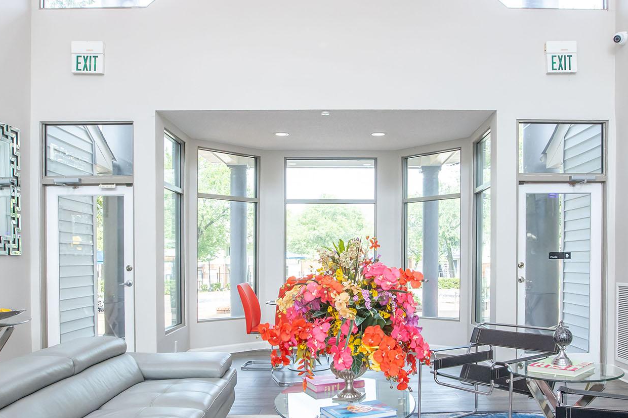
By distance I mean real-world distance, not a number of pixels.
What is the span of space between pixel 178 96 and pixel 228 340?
3.14m

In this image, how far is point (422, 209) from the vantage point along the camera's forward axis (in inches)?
287

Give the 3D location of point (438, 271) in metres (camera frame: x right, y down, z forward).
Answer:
(1.58, 0.80, 7.08)

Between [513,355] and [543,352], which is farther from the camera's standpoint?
[513,355]

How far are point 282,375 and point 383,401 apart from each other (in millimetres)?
2617

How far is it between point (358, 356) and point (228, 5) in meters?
4.05

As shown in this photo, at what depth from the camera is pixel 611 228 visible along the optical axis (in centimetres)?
544

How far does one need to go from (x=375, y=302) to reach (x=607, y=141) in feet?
12.8

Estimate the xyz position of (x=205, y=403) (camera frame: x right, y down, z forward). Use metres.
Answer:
(-0.60, 1.08, 3.07)

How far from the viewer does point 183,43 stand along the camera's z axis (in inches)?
220

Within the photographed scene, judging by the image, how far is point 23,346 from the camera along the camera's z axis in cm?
520

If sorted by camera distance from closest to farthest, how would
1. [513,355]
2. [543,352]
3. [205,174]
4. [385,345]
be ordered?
[385,345] < [543,352] < [513,355] < [205,174]

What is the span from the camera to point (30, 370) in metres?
2.68

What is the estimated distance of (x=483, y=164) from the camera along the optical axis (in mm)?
6332

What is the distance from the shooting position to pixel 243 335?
7233 mm

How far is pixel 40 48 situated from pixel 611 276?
19.6 ft

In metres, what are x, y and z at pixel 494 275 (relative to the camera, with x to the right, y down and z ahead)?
(1.79, 0.67, 5.55)

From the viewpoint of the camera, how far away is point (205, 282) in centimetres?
694

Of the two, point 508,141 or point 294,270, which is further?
point 294,270

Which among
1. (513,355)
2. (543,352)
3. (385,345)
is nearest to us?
(385,345)

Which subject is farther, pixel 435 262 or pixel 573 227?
pixel 435 262

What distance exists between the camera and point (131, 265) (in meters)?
5.56

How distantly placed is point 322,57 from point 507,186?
219 cm
